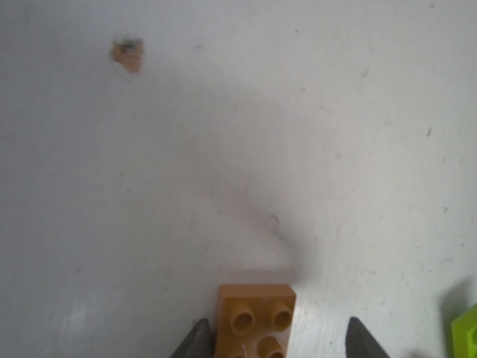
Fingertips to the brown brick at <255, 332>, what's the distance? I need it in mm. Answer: 6 mm
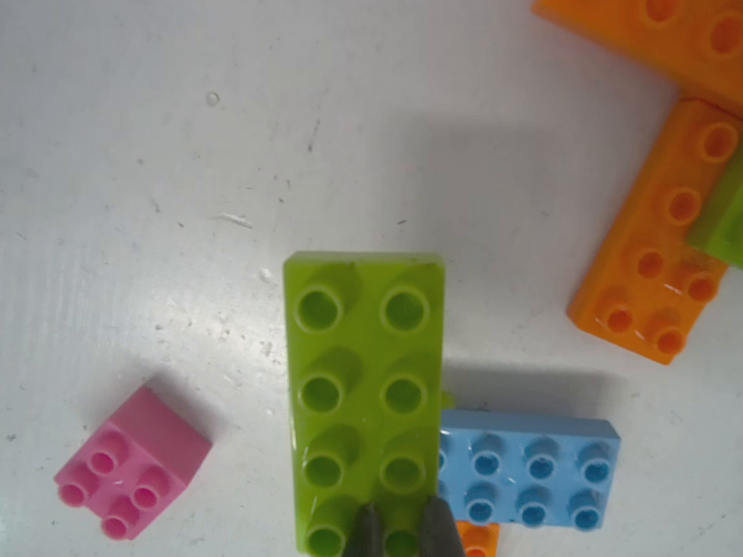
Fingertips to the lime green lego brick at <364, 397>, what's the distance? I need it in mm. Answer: 29 mm
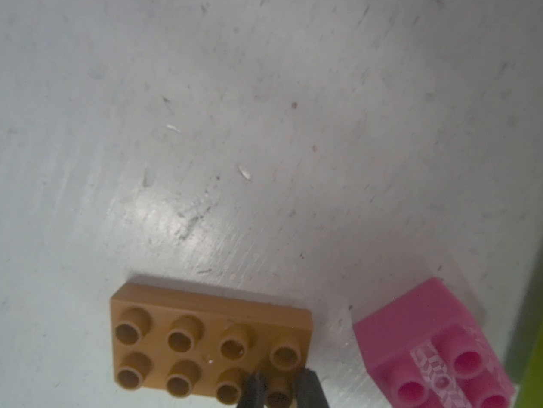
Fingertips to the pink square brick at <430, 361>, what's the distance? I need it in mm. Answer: 48 mm
